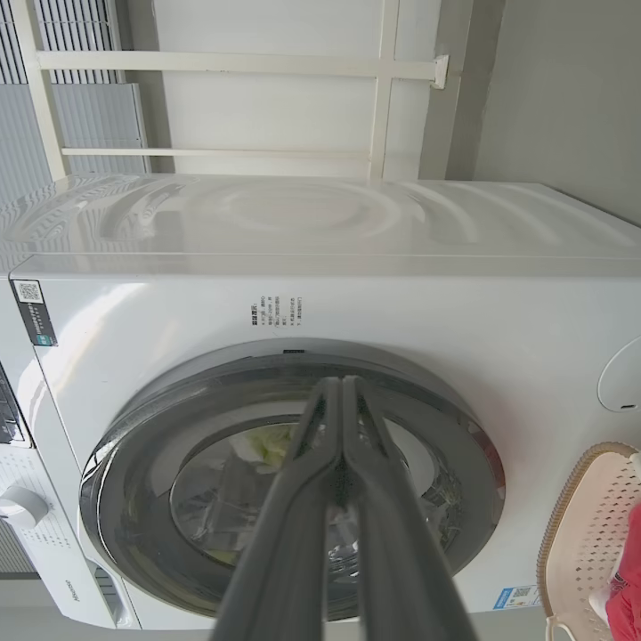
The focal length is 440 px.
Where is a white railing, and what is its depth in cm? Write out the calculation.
Position in the image: (382, 68)
Opposite edges: (29, 89), (390, 89)
Apparent span = 390 - 29 = 361 px
Real span ~ 74.2 cm
Distance = focal length * real span / apparent span = 440 * 74.2 / 361 = 90.4 cm
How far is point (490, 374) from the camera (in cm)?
43.1
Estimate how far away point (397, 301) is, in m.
0.386
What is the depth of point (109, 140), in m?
1.012
